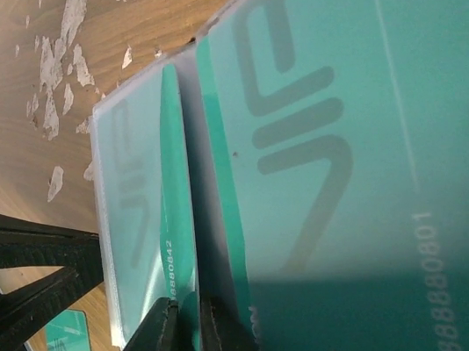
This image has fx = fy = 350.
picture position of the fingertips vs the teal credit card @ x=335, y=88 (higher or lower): lower
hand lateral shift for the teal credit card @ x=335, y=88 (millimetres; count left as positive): -23
